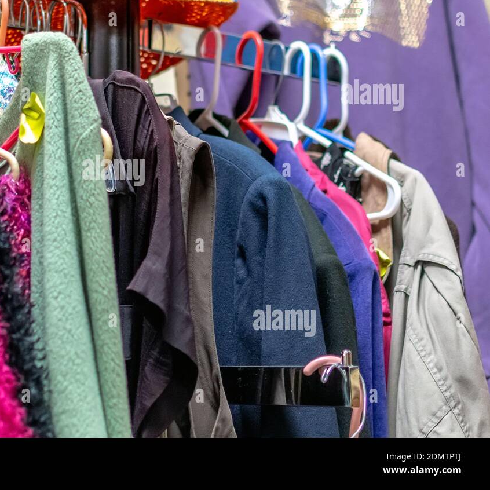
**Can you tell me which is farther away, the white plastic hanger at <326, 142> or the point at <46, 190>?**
The white plastic hanger at <326, 142>.

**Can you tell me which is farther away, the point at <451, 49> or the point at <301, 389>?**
The point at <451, 49>.

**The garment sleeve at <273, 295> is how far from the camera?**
1.78 metres.

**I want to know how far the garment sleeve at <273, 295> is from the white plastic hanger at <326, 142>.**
0.51 metres.

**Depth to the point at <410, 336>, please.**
1.99 metres.

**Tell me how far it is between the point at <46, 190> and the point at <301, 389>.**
0.49 metres.

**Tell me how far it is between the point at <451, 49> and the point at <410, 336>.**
0.96 metres.

